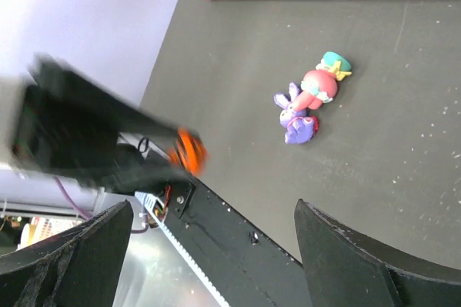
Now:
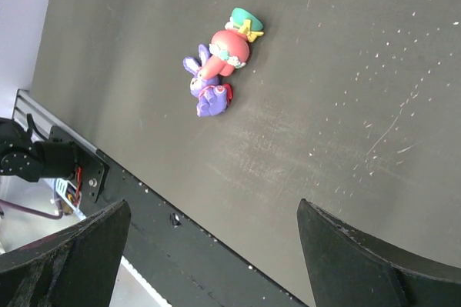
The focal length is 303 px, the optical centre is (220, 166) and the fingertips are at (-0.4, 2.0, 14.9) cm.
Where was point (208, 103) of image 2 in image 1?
[296, 131]
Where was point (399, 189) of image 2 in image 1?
out of view
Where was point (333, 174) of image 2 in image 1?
[418, 201]
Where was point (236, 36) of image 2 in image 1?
[326, 75]
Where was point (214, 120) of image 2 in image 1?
[300, 147]
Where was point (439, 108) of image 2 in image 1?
out of view
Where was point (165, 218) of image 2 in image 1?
[245, 235]
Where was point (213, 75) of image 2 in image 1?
[302, 108]
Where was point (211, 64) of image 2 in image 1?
[301, 98]
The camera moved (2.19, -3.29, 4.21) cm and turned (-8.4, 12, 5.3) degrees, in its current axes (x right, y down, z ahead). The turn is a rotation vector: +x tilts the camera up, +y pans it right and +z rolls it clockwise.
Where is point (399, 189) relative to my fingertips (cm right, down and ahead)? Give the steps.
In image 1: out of view, so can't triangulate
Depth by eye ≈ 24.6 cm
Right of the camera ≈ 14.7 cm
Down from the camera ≈ 1.9 cm
From the fingertips = (right, down, depth) - fingertips = (14.7, 1.9, 24.6) - (-0.4, 2.0, 14.9) = (15.1, -0.1, 9.7) cm
Between the fingers? no
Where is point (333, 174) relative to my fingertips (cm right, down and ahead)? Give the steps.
In image 1: (418, 201)
Lens distortion: small
With the camera's turn undone = (418, 201) rotated by (8.4, -12, -5.3) degrees = (337, 141)
Disparity in y = 141 - 174 = -33 px
Pixels from centre = 141 - 166 = -25 px
Depth = (focal length * move down - pixels from centre * move ahead) / disparity = (303 * (-3.29) - (-25) * 4.21) / (-33) = (-996.87 - (-105.25)) / (-33) = -891.62 / (-33) = 27.0 cm
Right of the camera = (x - centre x) * depth / focal length = (333 - 220) * 27.0 / 303 = 10.1 cm
Down from the camera = (y - centre y) * depth / focal length = (174 - 166) * 27.0 / 303 = 0.7 cm
From the fingertips = (right, down, depth) - fingertips = (10.1, 0.7, 27.0) - (-0.4, 2.0, 14.9) = (10.5, -1.3, 12.1) cm
Between the fingers? no
